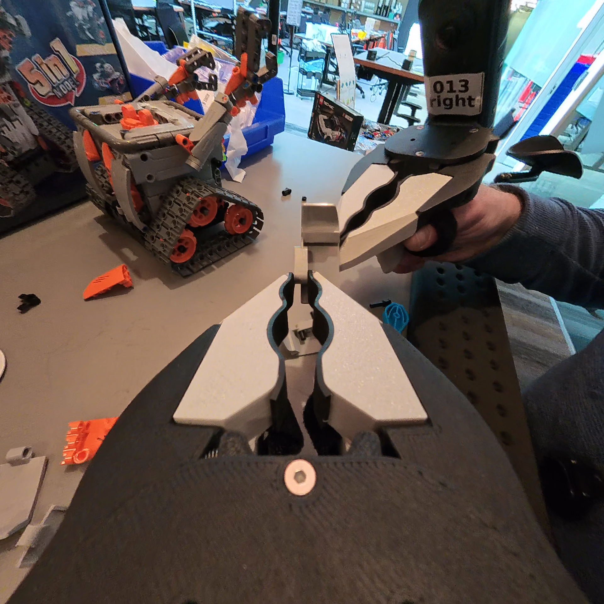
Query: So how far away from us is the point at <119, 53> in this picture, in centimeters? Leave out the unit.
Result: 29.1
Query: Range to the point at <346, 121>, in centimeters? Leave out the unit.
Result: 146.1
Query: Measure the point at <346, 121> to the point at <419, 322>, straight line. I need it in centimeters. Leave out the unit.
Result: 161.3
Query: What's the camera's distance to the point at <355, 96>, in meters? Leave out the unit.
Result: 4.290
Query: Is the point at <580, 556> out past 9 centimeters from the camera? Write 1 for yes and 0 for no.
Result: 1
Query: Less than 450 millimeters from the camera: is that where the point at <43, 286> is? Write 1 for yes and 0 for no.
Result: 1
